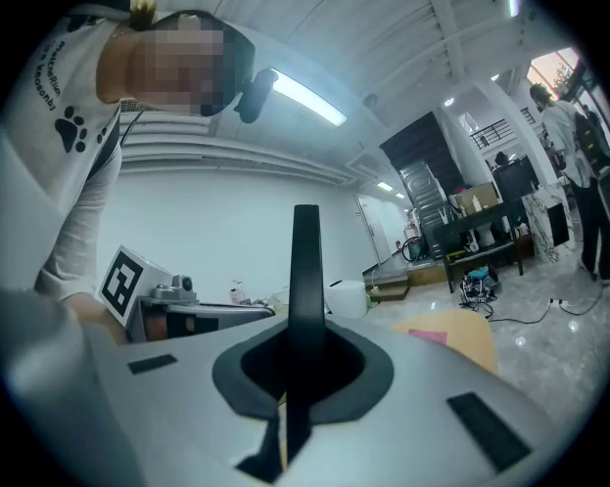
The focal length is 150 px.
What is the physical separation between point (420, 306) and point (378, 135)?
2.732 metres

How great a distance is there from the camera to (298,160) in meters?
2.125

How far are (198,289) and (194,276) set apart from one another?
0.146 metres

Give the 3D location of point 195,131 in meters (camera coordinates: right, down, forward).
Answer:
(-1.198, -1.217, 1.148)

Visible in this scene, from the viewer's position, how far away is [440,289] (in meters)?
1.552

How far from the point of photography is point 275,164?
2.227 m

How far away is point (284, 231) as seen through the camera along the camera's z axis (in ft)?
6.984

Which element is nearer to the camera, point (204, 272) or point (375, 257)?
point (204, 272)

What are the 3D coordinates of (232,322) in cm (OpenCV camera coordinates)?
(-6.8, 7.4, 12.1)

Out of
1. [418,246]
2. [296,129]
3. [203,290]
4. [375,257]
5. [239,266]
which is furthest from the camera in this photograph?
[375,257]

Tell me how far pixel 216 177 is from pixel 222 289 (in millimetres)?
1452

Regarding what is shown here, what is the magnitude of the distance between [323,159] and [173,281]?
10.553 feet

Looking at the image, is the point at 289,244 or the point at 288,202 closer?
the point at 289,244

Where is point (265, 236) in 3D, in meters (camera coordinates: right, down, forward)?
(-0.522, -0.097, 1.926)

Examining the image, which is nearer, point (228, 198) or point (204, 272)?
point (204, 272)

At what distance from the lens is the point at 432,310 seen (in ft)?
4.054

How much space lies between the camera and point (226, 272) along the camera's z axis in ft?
4.943

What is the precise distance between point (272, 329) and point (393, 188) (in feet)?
19.712

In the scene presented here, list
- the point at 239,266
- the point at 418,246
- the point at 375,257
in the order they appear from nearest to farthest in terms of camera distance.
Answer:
1. the point at 239,266
2. the point at 418,246
3. the point at 375,257

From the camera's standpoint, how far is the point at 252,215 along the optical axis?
74.45 inches

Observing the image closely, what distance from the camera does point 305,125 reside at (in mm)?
1838

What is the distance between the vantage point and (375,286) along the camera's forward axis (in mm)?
2383

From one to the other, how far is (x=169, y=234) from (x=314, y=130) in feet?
7.920
